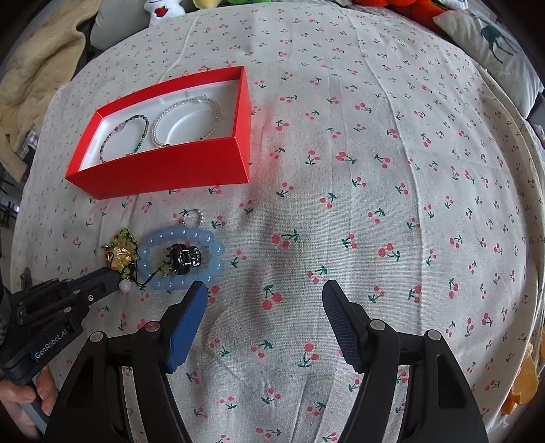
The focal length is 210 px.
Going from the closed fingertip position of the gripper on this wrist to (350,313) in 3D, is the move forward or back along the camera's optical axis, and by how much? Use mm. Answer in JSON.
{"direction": "back", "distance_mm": 47}

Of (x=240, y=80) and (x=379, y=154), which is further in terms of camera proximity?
(x=379, y=154)

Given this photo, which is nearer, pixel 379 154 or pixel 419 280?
pixel 419 280

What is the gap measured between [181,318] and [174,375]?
0.290 feet

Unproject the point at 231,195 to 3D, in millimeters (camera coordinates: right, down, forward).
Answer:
(-29, -29, 166)

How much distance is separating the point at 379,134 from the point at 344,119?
3.8 cm

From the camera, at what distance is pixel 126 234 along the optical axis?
0.16 m

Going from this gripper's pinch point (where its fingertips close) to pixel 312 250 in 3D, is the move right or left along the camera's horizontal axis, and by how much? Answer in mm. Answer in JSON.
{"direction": "right", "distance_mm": 30}

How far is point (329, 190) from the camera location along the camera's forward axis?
153mm

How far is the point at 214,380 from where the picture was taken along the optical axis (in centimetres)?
11.5

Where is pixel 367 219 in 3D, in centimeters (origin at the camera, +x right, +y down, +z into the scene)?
(7.6, -0.8, 14.4)

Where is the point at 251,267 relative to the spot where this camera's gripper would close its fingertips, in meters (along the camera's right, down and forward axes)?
(-0.012, -0.010, 0.017)

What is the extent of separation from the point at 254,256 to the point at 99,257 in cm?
16.0

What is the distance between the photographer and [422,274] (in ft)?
0.42

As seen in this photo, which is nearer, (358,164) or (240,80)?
(240,80)

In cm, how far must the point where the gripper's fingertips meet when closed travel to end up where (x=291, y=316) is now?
2.5

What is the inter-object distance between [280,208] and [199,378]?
0.458 ft

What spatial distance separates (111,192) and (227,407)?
0.22 metres

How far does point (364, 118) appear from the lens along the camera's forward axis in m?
0.17

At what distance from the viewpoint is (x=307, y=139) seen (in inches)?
6.76

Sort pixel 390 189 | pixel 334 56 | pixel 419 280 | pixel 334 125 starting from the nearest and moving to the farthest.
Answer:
1. pixel 419 280
2. pixel 390 189
3. pixel 334 125
4. pixel 334 56

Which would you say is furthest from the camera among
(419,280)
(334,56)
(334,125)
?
(334,56)

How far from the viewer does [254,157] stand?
174 mm

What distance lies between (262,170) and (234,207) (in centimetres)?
3.9

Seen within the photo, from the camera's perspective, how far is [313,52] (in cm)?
21.7

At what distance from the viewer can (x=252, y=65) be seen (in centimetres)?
19.9

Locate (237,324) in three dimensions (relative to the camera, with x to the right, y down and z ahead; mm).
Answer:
(-20, 64, 131)
